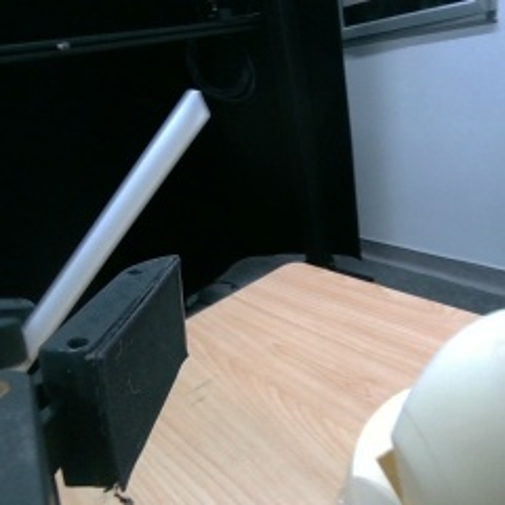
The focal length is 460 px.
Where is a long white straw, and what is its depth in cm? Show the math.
Position in the image: (188, 116)
Edges: (27, 344), (201, 98)
Apparent size = √((201 − 27)² + (344 − 98)²) = 301 px
Actual size ≈ 13.9 cm
Distance = focal length × actual size ÷ apparent size = 460 × 13.9 ÷ 301 = 21.2 cm
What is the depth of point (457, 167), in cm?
161.2
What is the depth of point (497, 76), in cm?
140.2
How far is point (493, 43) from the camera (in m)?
1.375
